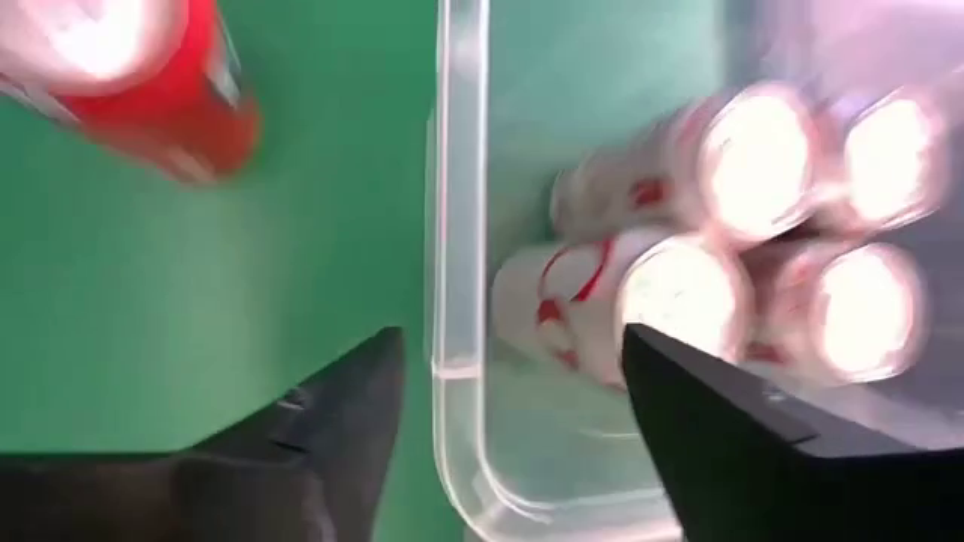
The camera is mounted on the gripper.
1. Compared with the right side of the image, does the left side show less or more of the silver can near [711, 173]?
less
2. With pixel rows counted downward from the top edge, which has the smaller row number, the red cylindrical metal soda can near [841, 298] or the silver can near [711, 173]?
the silver can
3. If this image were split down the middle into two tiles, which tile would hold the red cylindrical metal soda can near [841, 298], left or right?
right
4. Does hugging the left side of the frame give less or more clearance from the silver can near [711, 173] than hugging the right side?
more
